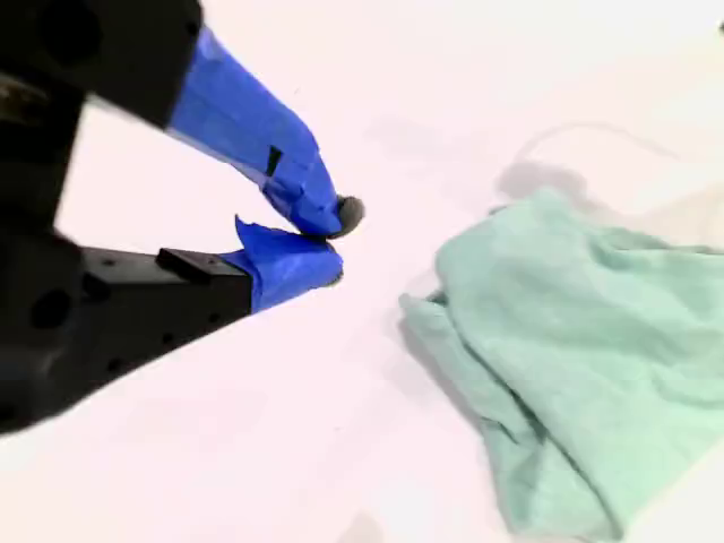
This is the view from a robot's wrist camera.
1. What's the distance to the point at 589,500 from the camera position? Round it. Write numbers in words.
Seven inches
2. What depth does the camera see the point at 687,410 at? Round it. Write numbers in words.
Seven inches
3. Can you tell how far the point at 697,468 is from the camera? Round it. Write numbers in words.
Seven inches
4. At what distance from the camera does the point at 639,434 appear? Round it. Write numbers in words.
Seven inches
